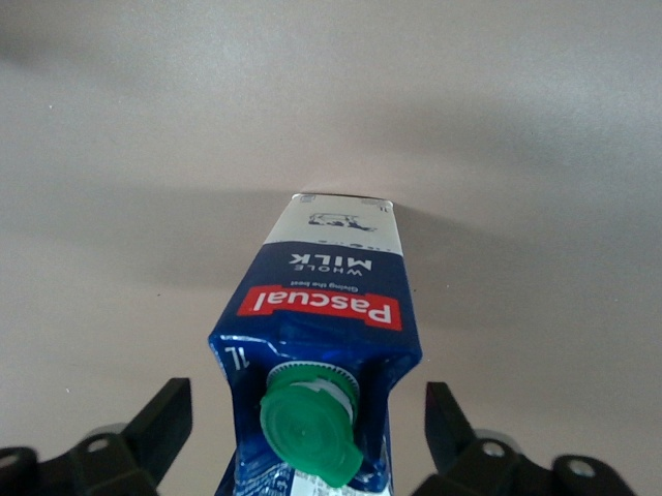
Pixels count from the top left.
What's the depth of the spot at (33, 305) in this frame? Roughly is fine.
About 35 cm
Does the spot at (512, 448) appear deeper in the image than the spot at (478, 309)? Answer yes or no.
No
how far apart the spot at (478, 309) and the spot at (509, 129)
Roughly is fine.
About 14 cm
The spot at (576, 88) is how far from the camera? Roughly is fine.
About 26 cm
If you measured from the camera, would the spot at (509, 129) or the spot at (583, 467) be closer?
The spot at (583, 467)
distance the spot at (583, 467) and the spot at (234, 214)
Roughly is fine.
About 27 cm
